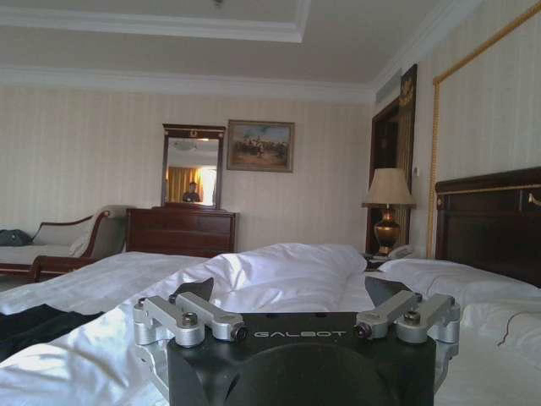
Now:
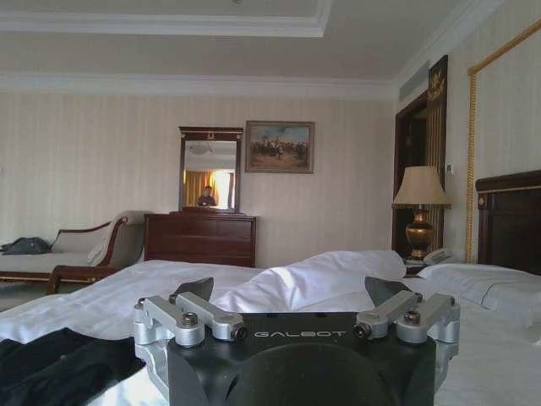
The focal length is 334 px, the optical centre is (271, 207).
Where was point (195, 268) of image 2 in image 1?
[172, 259]
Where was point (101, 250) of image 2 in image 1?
[82, 243]
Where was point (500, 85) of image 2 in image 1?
[458, 96]
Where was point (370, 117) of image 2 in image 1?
[348, 119]
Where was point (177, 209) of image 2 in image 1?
[159, 204]
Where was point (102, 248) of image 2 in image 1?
[84, 240]
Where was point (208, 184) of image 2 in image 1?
[193, 181]
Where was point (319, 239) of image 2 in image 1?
[297, 236]
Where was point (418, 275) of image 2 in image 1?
[379, 269]
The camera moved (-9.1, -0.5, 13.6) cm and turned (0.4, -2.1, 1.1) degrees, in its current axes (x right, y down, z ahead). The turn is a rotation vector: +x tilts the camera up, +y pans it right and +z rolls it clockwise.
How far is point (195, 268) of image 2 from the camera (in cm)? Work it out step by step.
Same point in image 1: (172, 259)
Lens distortion: small
Without the rotation = (172, 259) rotated by (-0.4, 2.1, -1.1) degrees = (186, 263)
Parallax in x = 186 - 195 = -9 px, too small to triangulate
Estimated depth ≈ 176.9 cm
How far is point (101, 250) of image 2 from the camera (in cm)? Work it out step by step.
Same point in image 1: (82, 243)
Lens distortion: small
Without the rotation = (82, 243) rotated by (-0.4, 2.1, -1.1) degrees = (98, 248)
Parallax in x = 98 - 101 = -3 px, too small to triangulate
Estimated depth ≈ 325.9 cm
